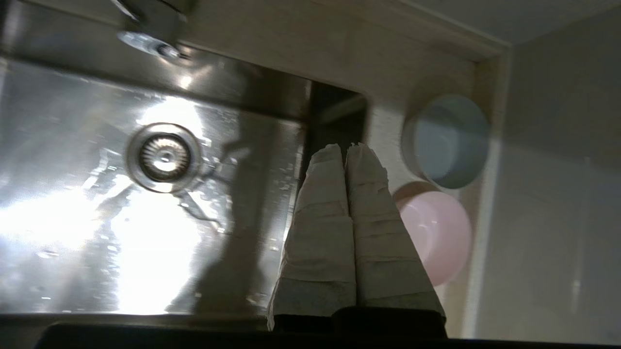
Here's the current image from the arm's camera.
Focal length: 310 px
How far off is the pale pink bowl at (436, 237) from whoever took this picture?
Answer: About 44 cm.
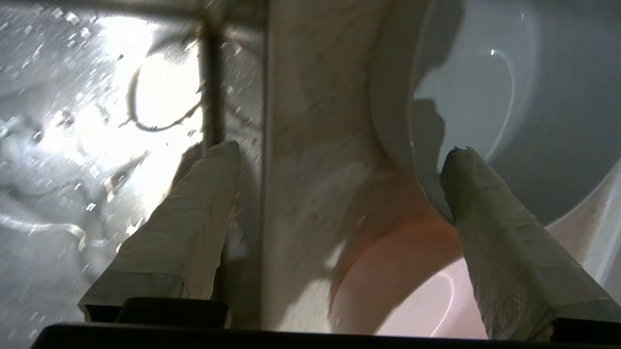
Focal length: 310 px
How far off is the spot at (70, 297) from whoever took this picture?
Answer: About 32 cm.
